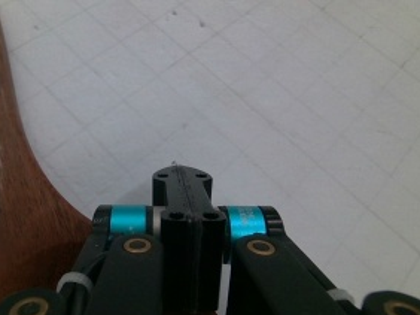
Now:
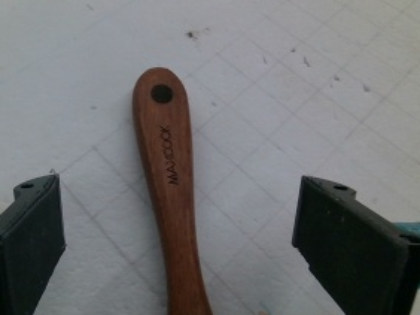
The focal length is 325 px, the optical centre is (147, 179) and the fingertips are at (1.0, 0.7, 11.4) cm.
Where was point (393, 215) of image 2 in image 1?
[200, 141]
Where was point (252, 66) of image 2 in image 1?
out of view
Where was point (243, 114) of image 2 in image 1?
[66, 39]
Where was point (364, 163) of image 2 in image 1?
[182, 91]
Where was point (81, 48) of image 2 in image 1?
out of view
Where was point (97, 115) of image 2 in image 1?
out of view
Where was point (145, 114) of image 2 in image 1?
out of view
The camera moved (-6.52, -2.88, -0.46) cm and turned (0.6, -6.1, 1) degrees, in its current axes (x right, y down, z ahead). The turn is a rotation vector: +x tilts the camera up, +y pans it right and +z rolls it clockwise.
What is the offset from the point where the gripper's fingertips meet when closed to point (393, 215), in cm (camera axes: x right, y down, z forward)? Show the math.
Same point in image 1: (200, 141)
Lens distortion: small
Without the rotation = (200, 141) rotated by (-0.6, 6.1, -1) degrees = (236, 142)
Disparity in x = 236 - 393 = -157 px
Pixels from centre = 236 - 147 = 89 px
Depth = (focal length * move right - pixels from centre * move ahead) / disparity = (325 * (-6.52) - 89 * (-0.46)) / (-157) = (-2119 - (-40.94)) / (-157) = -2078.06 / (-157) = 13.2 cm
Right of the camera = (x - centre x) * depth / focal length = (393 - 147) * 13.2 / 325 = 10.0 cm
Down from the camera = (y - centre y) * depth / focal length = (215 - 179) * 13.2 / 325 = 1.5 cm
From the fingertips = (right, down, depth) - fingertips = (10.0, 1.5, 13.2) - (1.0, 0.7, 11.4) = (9.0, 0.8, 1.8) cm
Would closing now pinch that exact spot? no
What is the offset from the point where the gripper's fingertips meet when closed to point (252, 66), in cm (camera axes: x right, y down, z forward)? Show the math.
Same point in image 1: out of view, so can't triangulate
Depth by eye ≈ 15.9 cm
Right of the camera = (x - centre x) * depth / focal length = (252 - 147) * 15.9 / 325 = 5.1 cm
Down from the camera = (y - centre y) * depth / focal length = (66 - 179) * 15.9 / 325 = -5.5 cm
From the fingertips = (right, down, depth) - fingertips = (5.1, -5.5, 15.9) - (1.0, 0.7, 11.4) = (4.1, -6.2, 4.5) cm
Would closing now pinch that exact spot? no
